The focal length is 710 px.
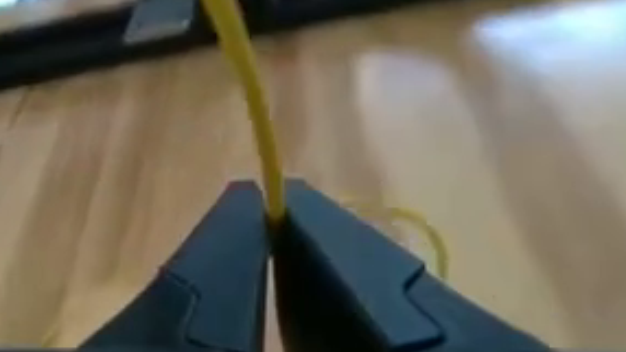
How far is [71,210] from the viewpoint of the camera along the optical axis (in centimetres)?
41.5

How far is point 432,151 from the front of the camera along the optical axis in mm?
400

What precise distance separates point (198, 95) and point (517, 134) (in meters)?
0.212

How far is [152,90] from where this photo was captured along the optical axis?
20.06 inches

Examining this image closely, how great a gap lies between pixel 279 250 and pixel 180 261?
0.018 m

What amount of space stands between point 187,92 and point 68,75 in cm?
12.0

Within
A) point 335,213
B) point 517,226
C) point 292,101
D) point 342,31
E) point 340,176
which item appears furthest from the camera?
point 342,31

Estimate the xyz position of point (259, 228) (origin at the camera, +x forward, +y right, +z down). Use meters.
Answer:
(0.088, -0.007, 0.006)

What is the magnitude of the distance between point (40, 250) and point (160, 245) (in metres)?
0.075

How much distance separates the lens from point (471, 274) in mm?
333

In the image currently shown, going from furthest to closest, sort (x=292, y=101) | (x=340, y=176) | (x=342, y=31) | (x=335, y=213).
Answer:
(x=342, y=31) → (x=292, y=101) → (x=340, y=176) → (x=335, y=213)

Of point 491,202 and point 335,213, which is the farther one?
point 491,202

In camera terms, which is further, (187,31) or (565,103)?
(187,31)

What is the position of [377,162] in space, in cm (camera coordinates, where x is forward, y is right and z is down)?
(40.2, 3.4, -0.8)

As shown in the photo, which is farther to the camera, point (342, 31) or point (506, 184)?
point (342, 31)

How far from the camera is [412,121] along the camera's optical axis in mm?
424

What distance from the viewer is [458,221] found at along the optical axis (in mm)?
359

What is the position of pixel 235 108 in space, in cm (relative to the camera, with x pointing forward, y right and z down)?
(47.0, -5.2, -4.5)

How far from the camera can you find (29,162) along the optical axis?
0.464m

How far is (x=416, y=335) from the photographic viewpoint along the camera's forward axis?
65mm

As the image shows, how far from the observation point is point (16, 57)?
0.562 meters

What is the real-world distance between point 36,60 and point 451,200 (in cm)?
36.2

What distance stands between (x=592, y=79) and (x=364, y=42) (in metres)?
0.147
